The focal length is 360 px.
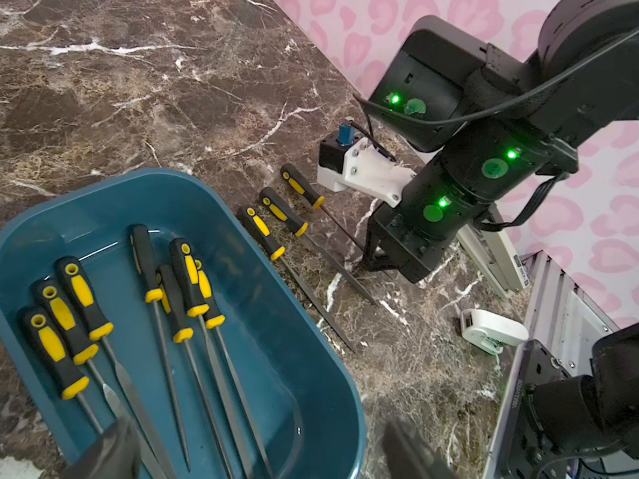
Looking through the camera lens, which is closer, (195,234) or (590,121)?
(590,121)

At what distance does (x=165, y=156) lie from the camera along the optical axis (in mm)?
352

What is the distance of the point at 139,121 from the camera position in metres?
0.354

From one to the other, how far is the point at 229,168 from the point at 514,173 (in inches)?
10.40

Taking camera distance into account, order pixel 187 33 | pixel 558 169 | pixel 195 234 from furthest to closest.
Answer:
pixel 187 33, pixel 195 234, pixel 558 169

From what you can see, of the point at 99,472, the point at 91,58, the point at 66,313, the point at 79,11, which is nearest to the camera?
the point at 99,472

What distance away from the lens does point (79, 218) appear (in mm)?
227

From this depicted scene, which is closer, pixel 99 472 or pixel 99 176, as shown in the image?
pixel 99 472

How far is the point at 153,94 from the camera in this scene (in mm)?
384

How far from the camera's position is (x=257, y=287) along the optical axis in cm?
28.4

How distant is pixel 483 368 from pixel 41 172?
50.4 cm

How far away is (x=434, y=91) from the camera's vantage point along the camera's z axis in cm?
25.1

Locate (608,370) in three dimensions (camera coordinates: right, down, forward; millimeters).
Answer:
(271, 118, 401)

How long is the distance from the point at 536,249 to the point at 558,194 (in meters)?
0.102

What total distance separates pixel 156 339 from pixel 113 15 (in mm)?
388

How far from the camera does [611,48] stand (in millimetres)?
214

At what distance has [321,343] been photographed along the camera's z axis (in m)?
0.268

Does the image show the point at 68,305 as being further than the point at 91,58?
No

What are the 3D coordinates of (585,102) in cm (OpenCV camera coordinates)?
(14.7, -7.3, 23.3)

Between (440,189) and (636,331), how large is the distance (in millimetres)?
259

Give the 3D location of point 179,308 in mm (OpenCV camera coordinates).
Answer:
(-111, 51, 268)

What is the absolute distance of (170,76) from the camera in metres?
0.413

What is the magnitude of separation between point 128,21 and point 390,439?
517mm
